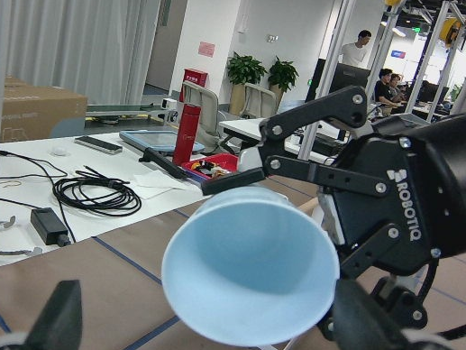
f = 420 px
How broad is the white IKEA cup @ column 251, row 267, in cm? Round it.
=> ~7 centimetres.
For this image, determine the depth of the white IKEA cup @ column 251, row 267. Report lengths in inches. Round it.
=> ~9 inches.
